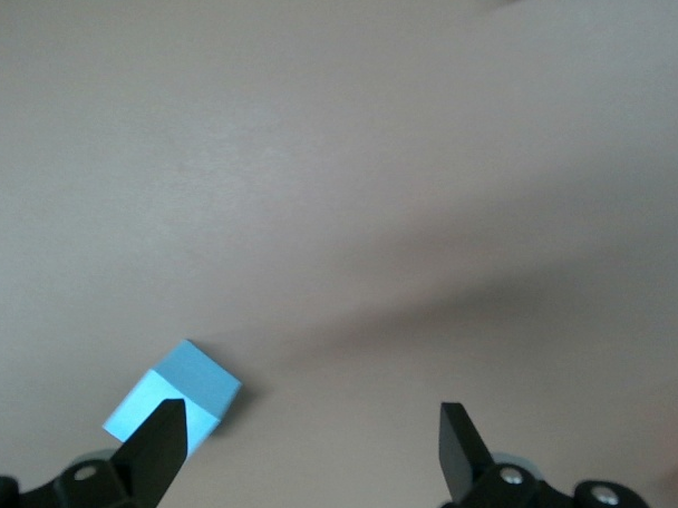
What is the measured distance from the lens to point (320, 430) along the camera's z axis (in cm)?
36.0

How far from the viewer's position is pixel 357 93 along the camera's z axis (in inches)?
12.59

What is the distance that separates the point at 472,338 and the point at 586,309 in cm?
9.1

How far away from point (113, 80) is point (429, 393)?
348mm

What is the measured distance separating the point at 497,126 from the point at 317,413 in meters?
0.269

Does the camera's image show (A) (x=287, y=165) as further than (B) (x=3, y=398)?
No

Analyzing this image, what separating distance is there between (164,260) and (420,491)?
28.8cm

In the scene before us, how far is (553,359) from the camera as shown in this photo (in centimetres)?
34.2

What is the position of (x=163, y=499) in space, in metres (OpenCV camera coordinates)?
(-0.154, 0.215, 0.377)

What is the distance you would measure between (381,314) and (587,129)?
0.681 ft

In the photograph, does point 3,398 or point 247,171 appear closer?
point 247,171

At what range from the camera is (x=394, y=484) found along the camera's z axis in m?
0.364

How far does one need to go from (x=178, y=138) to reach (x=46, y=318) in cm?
18.7

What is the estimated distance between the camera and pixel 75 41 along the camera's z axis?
32.4 cm

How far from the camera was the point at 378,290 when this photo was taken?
1.117ft

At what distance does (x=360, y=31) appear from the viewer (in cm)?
31.3

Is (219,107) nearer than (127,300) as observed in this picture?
Yes

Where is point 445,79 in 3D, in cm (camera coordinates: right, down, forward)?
(7.8, -12.8, 31.5)

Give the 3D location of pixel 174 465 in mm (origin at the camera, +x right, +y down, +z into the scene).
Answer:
(-54, 69, 141)

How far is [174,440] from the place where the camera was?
5.57 inches

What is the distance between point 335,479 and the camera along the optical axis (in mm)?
366
